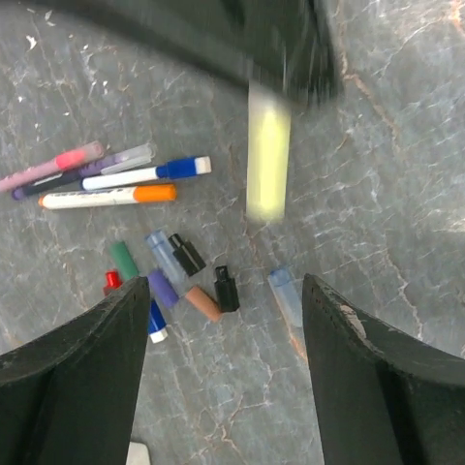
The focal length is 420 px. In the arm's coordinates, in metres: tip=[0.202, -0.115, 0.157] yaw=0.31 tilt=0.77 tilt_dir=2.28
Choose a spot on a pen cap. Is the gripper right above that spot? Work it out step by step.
Pen cap: pixel (185, 252)
Going straight down, the gripper lands at: (304, 223)
Gap right in the image: about -0.084 m
Gap up in the image: about -0.024 m
Image right, in the arm's axes = (cos(yaw), sin(yaw)) = (cos(0.31), sin(0.31)) = (0.952, 0.305)
Image up, in the arm's axes = (-sin(yaw), cos(yaw)) = (-0.305, 0.952)
Move = gap right * image right + gap up * image up = -0.084 * (0.952, 0.305) + (-0.024) * (-0.305, 0.952) = (-0.073, -0.048) m
Goal = tip + move = (0.202, -0.115) + (-0.073, -0.048) = (0.129, -0.163) m
Distance to move = sqrt((-0.073)^2 + (-0.048)^2) = 0.087 m
Lined up (within 0.02 m)? 0.087 >= 0.02, so no
